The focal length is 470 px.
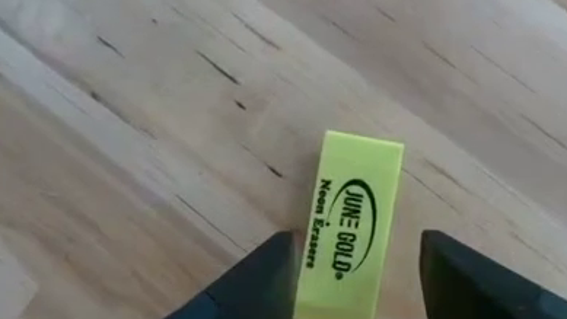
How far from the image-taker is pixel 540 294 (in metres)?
0.070

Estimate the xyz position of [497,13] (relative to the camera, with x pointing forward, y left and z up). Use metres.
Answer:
(0.117, -0.055, 0.037)

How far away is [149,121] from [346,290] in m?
0.067

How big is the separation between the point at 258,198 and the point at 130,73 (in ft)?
0.155

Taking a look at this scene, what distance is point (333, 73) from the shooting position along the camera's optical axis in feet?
0.399

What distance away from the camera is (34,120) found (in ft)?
0.427

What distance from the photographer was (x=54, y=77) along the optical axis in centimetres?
12.9

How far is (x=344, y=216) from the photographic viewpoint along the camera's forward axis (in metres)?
0.114

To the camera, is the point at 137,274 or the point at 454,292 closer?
the point at 454,292

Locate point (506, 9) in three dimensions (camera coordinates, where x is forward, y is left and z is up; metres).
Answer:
(0.117, -0.057, 0.038)

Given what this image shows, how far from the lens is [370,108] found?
121 mm

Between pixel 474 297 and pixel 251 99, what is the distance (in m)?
0.074

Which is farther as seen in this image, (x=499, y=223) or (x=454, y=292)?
(x=499, y=223)

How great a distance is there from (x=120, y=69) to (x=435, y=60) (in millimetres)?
82

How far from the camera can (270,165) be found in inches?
4.86

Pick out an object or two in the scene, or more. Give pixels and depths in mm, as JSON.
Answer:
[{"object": "yellow eraser", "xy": [352, 216], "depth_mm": 114}]

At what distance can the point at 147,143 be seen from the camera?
0.416ft
